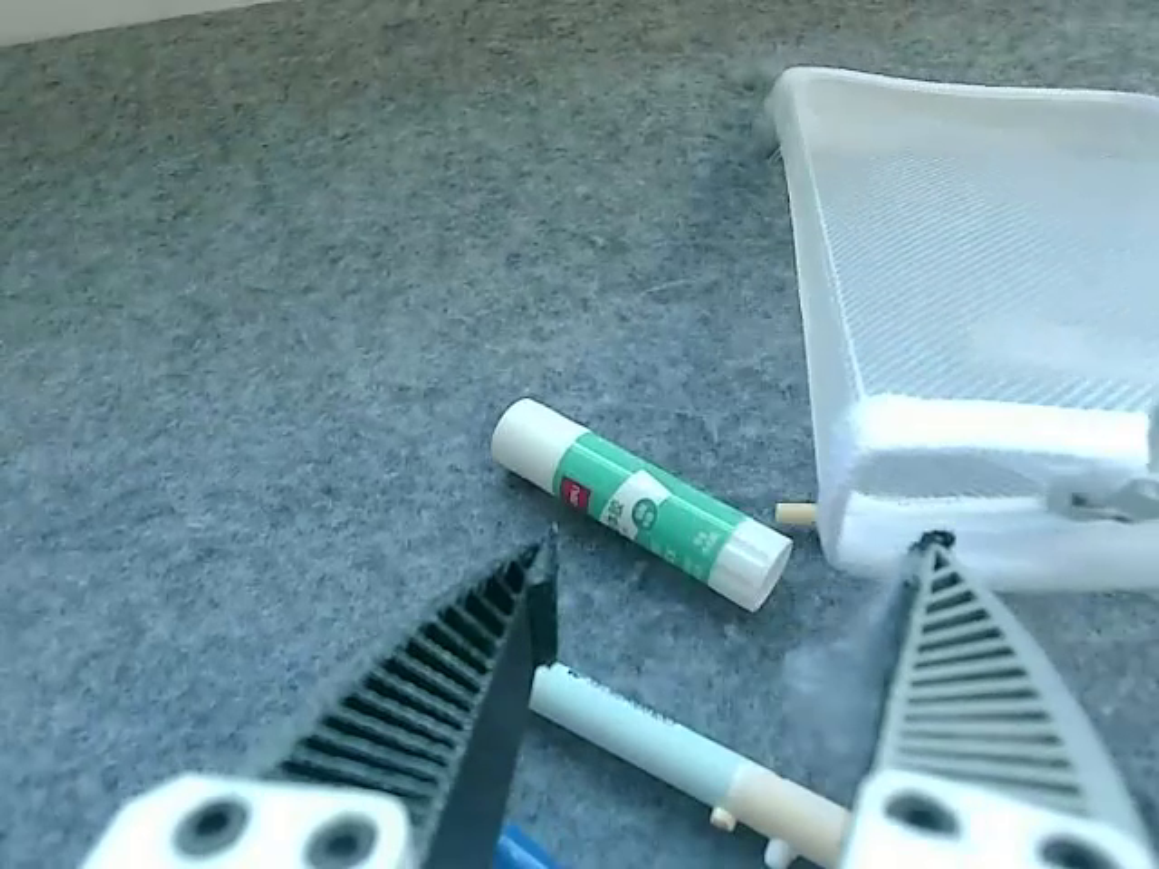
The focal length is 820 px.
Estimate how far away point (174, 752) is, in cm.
19.7
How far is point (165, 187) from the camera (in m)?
0.328
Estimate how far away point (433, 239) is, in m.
0.293
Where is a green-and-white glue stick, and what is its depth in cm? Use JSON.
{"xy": [737, 556], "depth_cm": 19.0}
